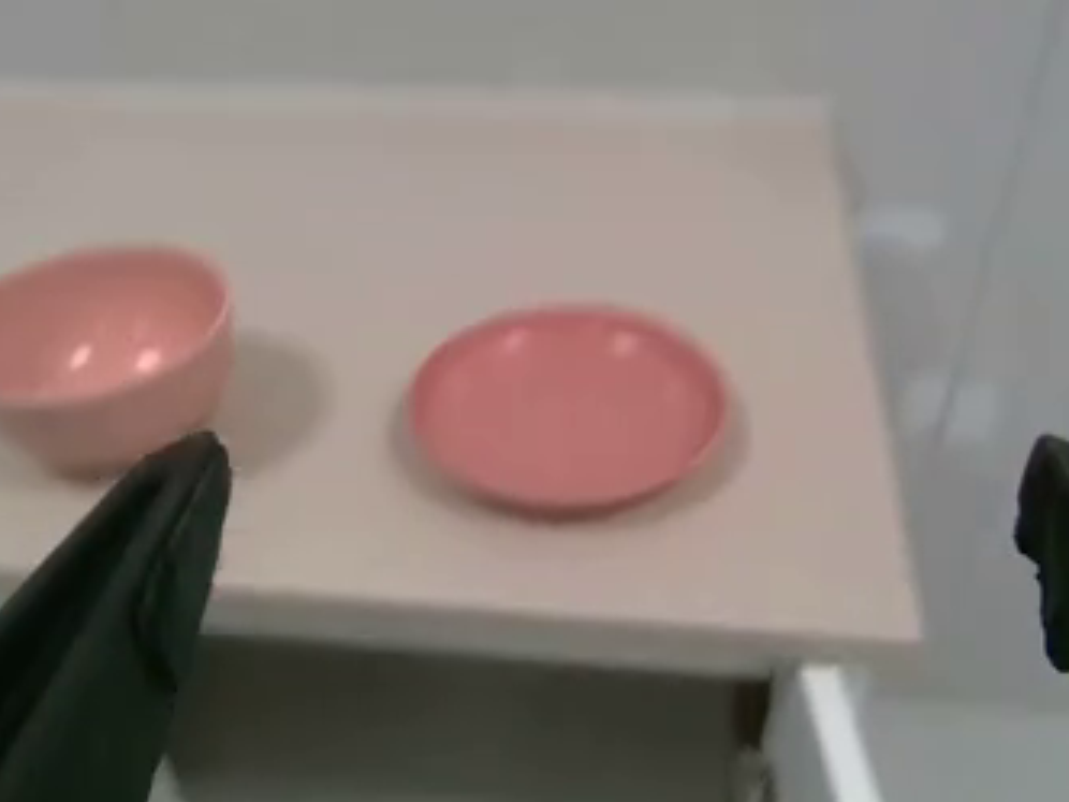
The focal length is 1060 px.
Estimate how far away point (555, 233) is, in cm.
73.2
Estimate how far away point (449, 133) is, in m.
0.860
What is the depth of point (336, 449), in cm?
56.7
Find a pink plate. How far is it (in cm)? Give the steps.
Location: (568, 401)
Endpoints: (410, 409), (726, 409)
Size in pixels = 726 - 410 = 316 px
Physical size: about 16.8 cm
Depth = focal length * physical size / size in pixels = 1060 * 16.8 / 316 = 56.4 cm
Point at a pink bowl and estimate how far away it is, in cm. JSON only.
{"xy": [88, 346], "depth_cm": 59.8}
